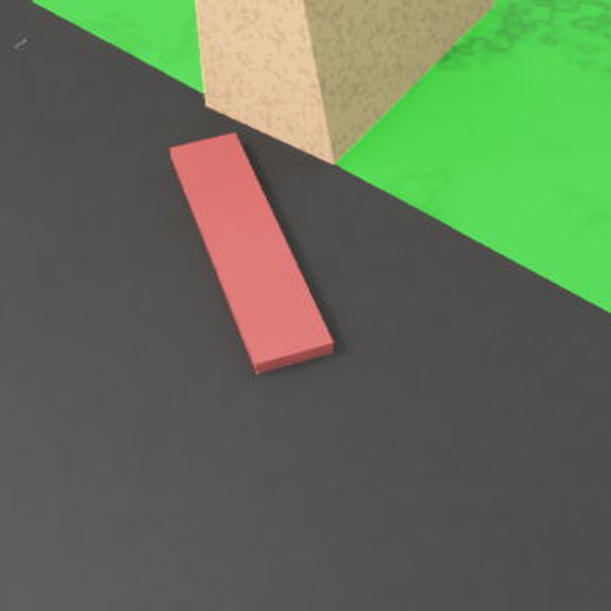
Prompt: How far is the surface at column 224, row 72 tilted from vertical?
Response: 0 deg

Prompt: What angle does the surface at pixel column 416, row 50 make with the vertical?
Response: 12 deg

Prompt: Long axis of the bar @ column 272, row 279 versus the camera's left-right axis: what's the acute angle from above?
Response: 71 deg

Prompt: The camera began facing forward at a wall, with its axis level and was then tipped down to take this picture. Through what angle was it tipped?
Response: 50 deg

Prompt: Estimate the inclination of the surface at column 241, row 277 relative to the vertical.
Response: 90 deg

